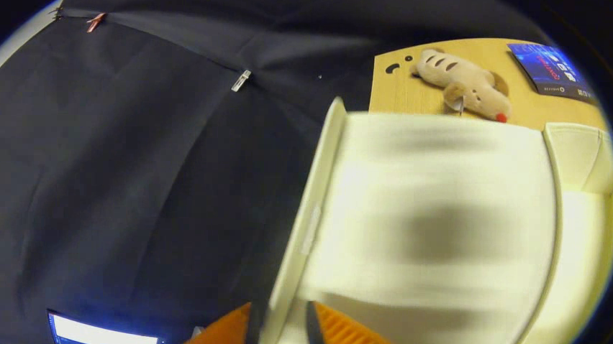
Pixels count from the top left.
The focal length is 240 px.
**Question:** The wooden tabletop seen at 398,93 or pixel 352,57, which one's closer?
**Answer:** the wooden tabletop seen at 398,93

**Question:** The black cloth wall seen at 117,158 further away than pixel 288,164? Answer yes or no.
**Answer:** no

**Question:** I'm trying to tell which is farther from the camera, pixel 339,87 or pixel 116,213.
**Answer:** pixel 339,87

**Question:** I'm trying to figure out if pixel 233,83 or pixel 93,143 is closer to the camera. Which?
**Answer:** pixel 93,143

